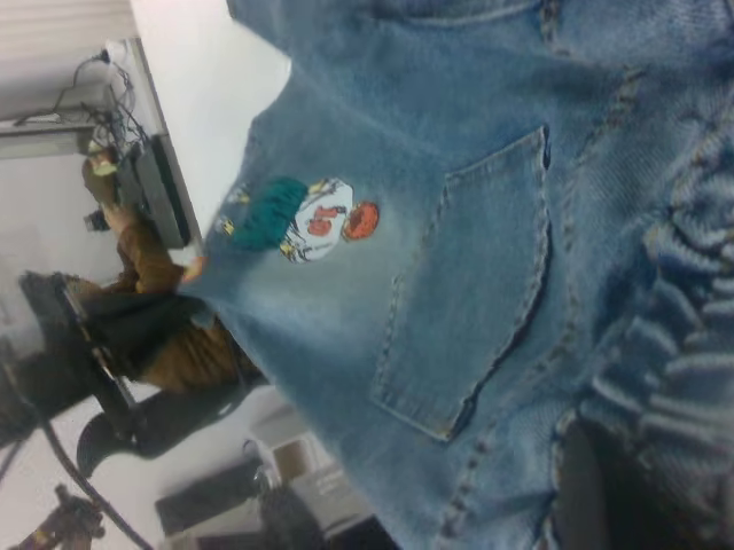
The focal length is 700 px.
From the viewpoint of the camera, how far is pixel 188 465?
3488mm

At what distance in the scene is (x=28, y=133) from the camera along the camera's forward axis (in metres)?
2.245

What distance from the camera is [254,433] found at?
3.502 metres

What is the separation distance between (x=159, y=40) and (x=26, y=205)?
2545 millimetres

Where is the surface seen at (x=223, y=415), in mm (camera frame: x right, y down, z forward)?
(-481, 472, 2451)

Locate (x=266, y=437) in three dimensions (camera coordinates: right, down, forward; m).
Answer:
(-0.462, 0.772, 3.444)

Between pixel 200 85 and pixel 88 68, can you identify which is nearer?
pixel 200 85

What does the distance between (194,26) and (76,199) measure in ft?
8.719

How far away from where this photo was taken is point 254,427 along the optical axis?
11.630ft

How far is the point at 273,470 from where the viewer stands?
3447 mm

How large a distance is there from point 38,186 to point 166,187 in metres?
1.625

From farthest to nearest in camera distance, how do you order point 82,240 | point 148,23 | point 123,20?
point 82,240 → point 123,20 → point 148,23

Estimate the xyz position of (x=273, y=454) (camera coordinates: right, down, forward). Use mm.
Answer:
(-417, 834, 3356)

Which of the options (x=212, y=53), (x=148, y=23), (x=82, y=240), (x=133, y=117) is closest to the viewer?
(x=212, y=53)

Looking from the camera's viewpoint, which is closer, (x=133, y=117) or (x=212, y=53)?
(x=212, y=53)

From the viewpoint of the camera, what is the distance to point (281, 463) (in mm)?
3387

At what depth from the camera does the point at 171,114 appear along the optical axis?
0.879 m

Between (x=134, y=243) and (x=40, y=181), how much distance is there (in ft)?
3.530

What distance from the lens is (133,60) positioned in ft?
5.384

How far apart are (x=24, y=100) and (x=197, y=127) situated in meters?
1.589

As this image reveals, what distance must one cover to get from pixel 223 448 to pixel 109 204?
1570 millimetres

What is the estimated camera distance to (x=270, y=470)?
351.7cm
